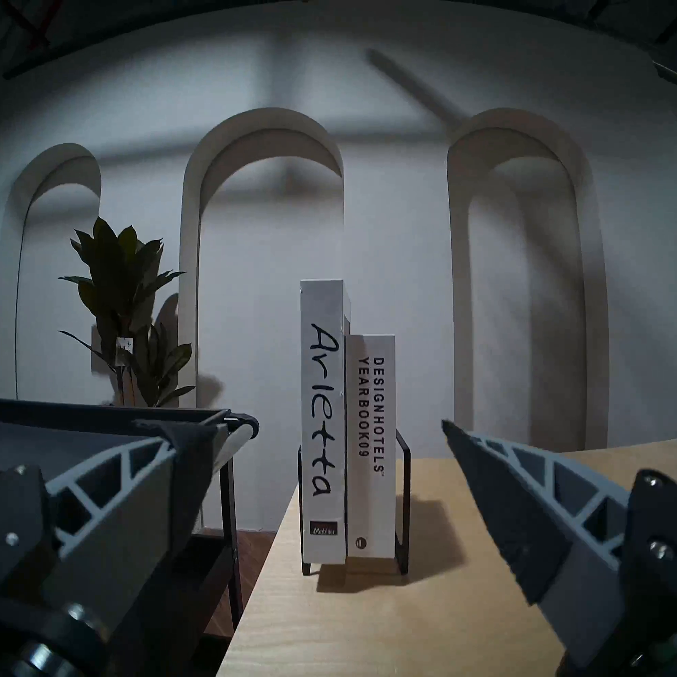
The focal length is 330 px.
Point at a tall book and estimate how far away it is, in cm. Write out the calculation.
Pixel: (322, 416)
Edge pixels: (321, 280), (324, 564)
Size in the image = √((324 - 321)² + (564 - 280)²) = 284 px
Physical size ≈ 26.8 cm
Depth = focal length · physical size / size in the image = 330 · 26.8 / 284 = 31.1 cm
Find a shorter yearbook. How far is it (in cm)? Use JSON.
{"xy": [372, 444], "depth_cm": 31.0}
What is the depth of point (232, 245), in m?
1.739
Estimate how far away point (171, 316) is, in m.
1.545
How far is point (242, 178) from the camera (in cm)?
174.4
